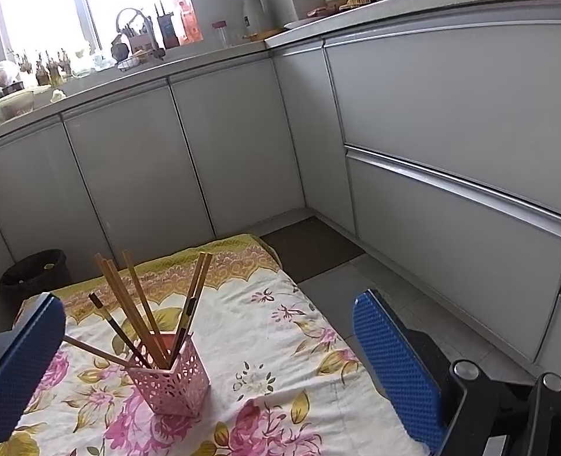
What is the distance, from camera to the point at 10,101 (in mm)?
1070

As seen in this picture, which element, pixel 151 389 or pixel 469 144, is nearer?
pixel 151 389

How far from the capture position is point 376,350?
0.105 meters

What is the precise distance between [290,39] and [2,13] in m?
1.602

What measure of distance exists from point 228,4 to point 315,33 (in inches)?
38.44

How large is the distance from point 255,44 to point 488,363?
124.8 cm

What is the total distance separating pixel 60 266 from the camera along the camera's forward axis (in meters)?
0.994

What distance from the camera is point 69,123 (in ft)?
3.417

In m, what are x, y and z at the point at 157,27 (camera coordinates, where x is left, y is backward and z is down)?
(0.580, -1.515, -0.999)

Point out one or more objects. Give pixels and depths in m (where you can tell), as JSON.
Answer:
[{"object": "floral cloth", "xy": [217, 451], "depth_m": 0.375}, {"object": "dark waste basket", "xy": [37, 273]}, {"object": "pink perforated holder", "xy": [171, 383], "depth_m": 0.398}]

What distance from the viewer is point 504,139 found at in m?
0.527

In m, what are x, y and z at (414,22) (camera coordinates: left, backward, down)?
(-0.283, -0.591, -0.388)

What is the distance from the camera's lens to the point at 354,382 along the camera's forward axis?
437 mm

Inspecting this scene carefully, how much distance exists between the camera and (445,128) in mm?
655

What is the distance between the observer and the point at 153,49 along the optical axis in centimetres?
147.5

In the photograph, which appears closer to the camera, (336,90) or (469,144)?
(469,144)

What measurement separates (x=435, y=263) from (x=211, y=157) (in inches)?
33.94

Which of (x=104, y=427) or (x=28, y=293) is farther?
(x=28, y=293)
